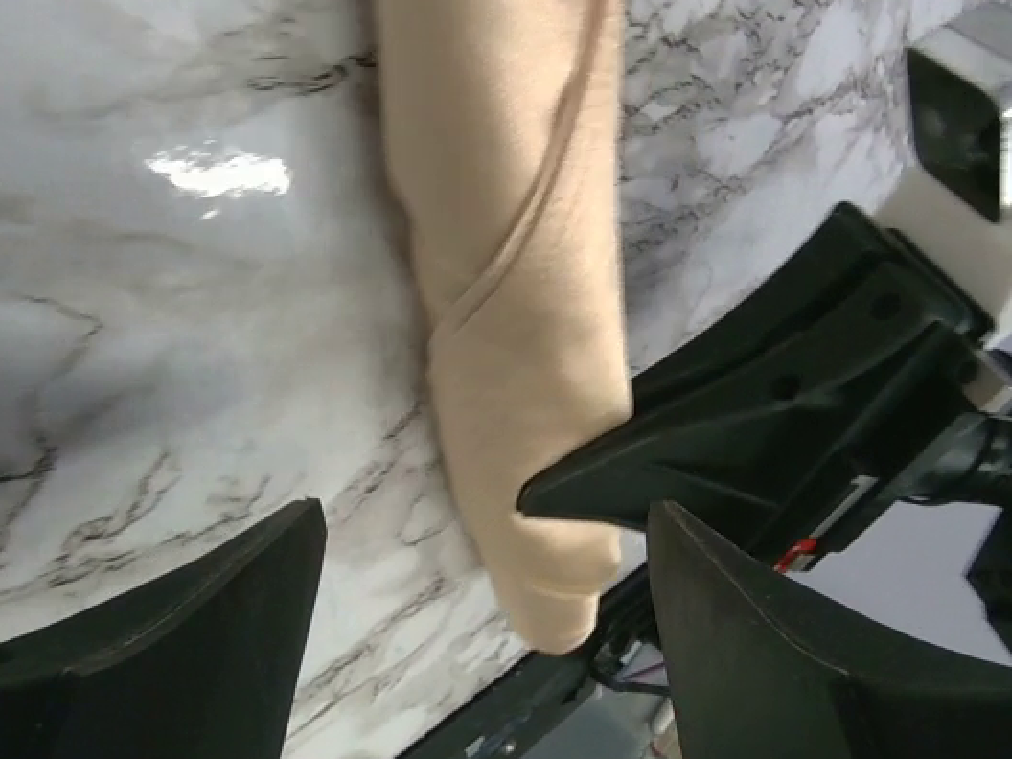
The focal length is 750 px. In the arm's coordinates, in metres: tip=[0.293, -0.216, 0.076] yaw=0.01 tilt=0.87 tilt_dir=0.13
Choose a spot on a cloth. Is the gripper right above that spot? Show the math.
Cloth: at (499, 43)
Going straight down, the gripper lands at: (290, 383)
Gap right in the image ≈ 0.041 m
Gap up in the image ≈ 0.073 m
Image right, in the arm's axes = (cos(yaw), sin(yaw)) = (cos(0.01), sin(0.01)) = (1.000, 0.010)
Image up, in the arm's axes = (-sin(yaw), cos(yaw)) = (-0.010, 1.000)
Move = gap right · image right + gap up · image up = 0.041 · (1.000, 0.010) + 0.073 · (-0.010, 1.000) = (0.040, 0.073) m
Goal = tip + move = (0.293, -0.216) + (0.040, 0.073) = (0.333, -0.143) m
Distance to move = √(0.040² + 0.073²) = 0.083 m
Lined up (within 0.02 m)? 0.083 ≥ 0.02, so no
